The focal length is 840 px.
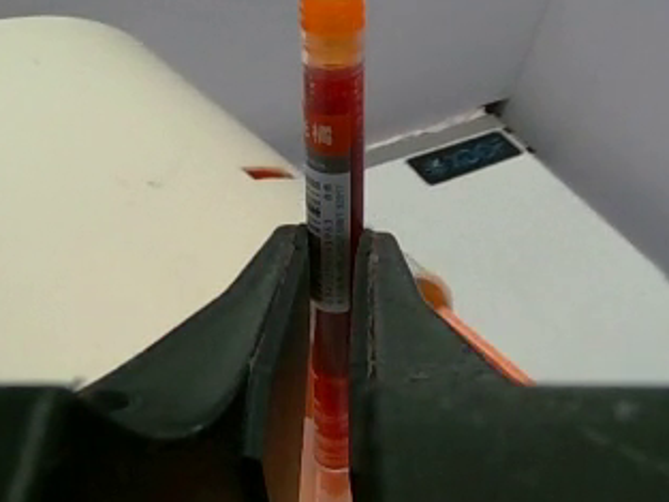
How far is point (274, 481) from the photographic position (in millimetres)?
83

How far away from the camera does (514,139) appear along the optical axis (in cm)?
72.9

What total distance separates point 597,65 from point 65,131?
54.9cm

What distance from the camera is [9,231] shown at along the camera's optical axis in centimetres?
22.2

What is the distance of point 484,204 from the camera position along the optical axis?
65.8cm

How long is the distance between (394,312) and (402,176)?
0.567 m

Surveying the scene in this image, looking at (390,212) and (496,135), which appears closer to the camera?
(390,212)

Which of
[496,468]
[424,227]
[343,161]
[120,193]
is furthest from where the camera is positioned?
[424,227]

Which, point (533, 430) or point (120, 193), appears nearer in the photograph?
point (533, 430)

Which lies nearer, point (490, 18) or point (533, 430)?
point (533, 430)

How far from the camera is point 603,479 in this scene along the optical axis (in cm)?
3.3

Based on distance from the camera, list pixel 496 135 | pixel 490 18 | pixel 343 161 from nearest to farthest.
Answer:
pixel 343 161
pixel 490 18
pixel 496 135

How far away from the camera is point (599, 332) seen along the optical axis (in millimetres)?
586

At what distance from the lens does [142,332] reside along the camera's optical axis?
0.675ft

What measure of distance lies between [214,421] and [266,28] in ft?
1.659

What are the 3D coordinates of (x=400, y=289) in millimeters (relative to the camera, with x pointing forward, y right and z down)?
(112, 9, 5)

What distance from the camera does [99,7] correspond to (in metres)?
0.463

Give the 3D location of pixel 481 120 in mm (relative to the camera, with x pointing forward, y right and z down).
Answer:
(753, 135, -119)

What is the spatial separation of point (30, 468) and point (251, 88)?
1.830 feet

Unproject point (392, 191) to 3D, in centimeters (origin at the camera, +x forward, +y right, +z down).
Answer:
(65.1, 4.5, -4.7)

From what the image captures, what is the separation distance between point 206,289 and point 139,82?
10.5 centimetres

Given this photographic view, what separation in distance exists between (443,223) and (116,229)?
432mm

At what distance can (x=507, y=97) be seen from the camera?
2.556ft
